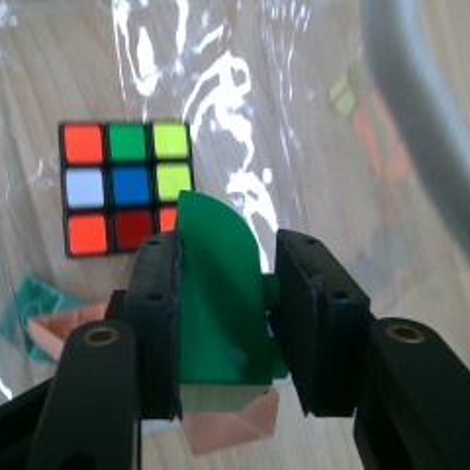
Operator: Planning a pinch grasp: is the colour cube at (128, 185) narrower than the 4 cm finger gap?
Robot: No
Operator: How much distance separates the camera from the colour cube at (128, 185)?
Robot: About 17.7 cm
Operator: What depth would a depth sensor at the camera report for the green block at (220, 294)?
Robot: About 9.4 cm
